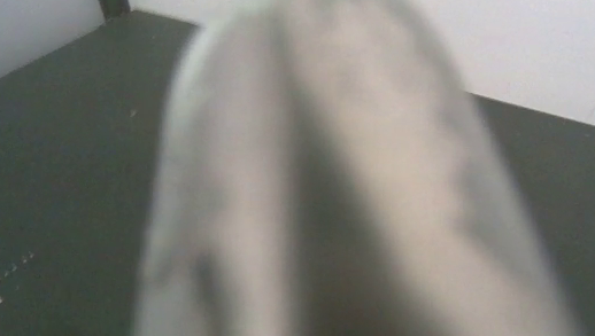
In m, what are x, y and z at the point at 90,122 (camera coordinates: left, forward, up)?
(0.203, 0.503, 0.044)

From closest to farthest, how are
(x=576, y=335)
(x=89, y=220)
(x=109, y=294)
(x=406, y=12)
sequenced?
1. (x=576, y=335)
2. (x=109, y=294)
3. (x=89, y=220)
4. (x=406, y=12)

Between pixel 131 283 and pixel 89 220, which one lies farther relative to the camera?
pixel 89 220

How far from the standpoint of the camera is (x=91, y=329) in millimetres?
314

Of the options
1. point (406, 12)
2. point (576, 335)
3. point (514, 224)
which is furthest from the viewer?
point (406, 12)

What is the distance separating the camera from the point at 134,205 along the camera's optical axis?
0.404m

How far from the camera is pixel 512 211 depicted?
1.234 ft

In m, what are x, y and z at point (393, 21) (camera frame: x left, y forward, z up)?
(-0.100, 0.527, 0.152)

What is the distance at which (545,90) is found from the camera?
0.495 m

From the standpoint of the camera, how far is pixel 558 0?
0.444m

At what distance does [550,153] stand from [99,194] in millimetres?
390

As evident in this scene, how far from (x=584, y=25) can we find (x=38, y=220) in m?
0.492

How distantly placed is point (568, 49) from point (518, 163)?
13.0cm

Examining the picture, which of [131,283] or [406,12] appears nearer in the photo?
[131,283]

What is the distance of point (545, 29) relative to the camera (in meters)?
0.464

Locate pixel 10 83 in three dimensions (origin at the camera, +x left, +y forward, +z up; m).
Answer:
(0.319, 0.576, 0.094)

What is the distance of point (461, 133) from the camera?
0.456 metres

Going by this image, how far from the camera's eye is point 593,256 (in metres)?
0.338

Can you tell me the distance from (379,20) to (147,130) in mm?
261

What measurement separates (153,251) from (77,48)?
1.252 feet

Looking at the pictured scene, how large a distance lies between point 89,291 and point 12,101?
0.986 feet

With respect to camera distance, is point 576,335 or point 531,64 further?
point 531,64

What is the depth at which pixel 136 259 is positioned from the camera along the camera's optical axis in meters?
0.358
